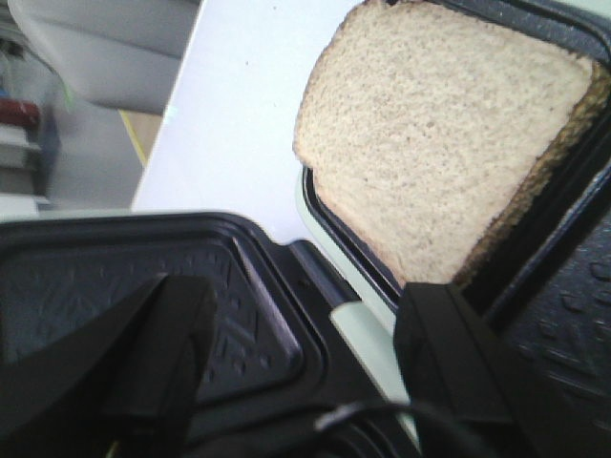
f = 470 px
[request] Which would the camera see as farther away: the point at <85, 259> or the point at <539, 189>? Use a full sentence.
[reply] Between the point at <85, 259> and the point at <539, 189>, the object deeper in the scene is the point at <85, 259>.
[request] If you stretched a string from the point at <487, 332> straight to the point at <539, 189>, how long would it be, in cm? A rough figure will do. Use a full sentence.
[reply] The estimated distance from the point at <539, 189> to the point at <487, 332> is 9 centimeters.
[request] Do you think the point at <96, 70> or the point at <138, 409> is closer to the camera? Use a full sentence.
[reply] Of the point at <96, 70> and the point at <138, 409>, the one in front from the camera's view is the point at <138, 409>.
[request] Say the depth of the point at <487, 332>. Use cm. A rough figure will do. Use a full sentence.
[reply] The z-distance from the camera to the point at <487, 332> is 9 centimeters.
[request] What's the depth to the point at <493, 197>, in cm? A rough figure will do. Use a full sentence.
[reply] From the viewpoint of this photo, the point at <493, 197> is 17 centimeters away.
